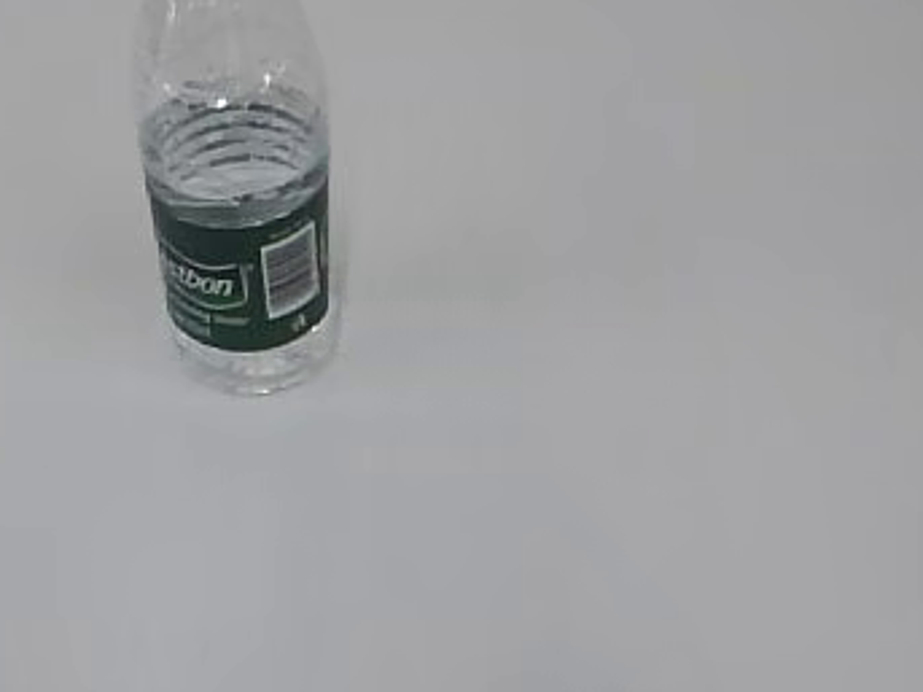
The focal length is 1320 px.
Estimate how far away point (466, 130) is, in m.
0.555
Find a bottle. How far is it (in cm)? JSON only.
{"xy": [235, 176], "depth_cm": 39.2}
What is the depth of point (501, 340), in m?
0.478
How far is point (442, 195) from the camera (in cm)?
53.0
